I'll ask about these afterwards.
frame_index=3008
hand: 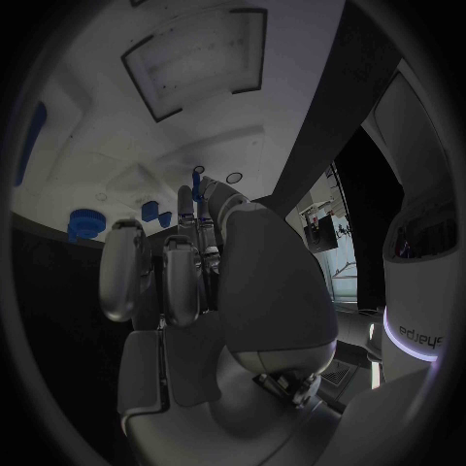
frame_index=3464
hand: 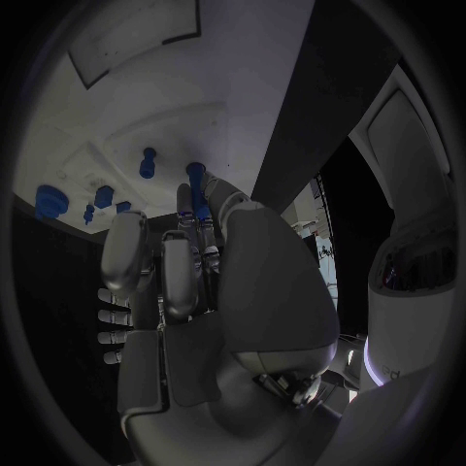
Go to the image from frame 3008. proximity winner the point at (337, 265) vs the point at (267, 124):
point at (267, 124)
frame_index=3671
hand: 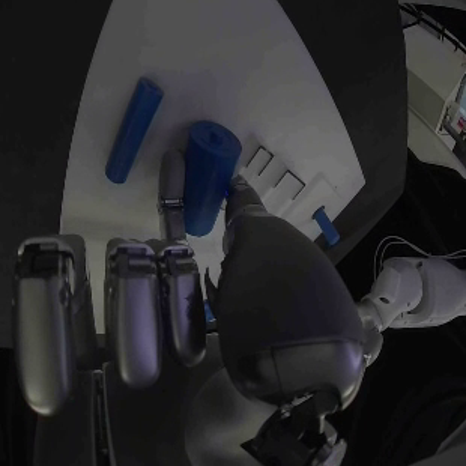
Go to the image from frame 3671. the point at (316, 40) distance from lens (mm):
117
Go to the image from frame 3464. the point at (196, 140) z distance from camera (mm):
104
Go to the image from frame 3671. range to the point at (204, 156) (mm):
111
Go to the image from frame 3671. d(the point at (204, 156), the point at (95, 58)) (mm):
74
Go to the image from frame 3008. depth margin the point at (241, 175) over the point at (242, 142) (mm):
53
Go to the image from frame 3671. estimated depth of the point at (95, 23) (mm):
59
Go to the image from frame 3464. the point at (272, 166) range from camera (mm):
170
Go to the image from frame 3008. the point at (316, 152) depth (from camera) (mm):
166
